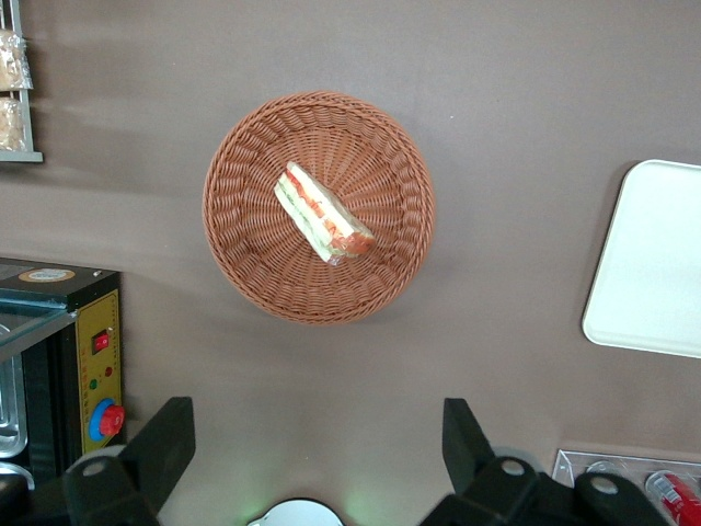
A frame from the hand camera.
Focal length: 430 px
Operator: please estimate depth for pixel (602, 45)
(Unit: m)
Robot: 0.527m
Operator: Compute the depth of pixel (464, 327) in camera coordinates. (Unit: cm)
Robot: 62.4cm
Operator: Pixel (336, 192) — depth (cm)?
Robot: 55.9cm
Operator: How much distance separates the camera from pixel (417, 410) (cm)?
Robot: 65.8cm
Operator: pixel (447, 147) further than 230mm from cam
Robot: yes
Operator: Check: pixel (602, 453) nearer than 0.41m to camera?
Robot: no
